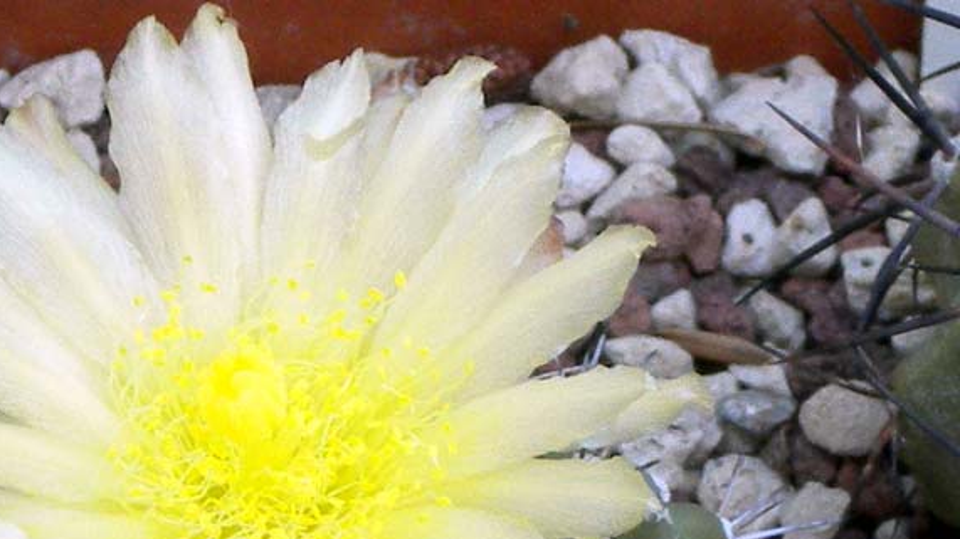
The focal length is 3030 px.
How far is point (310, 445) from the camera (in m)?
0.218
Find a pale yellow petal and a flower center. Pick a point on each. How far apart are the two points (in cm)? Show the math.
Pale yellow petal: at (175, 172), depth: about 22.1 cm
Flower center: at (276, 435), depth: about 21.5 cm
Gap across the image: about 2.1 cm
Depth gap = 22.1 - 21.5 = 0.6 cm
Total distance = sqrt(gap across the image^2 + depth gap^2) = sqrt(2.1^2 + 0.6^2) = 2.2 cm
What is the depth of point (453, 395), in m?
0.218
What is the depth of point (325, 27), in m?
0.324
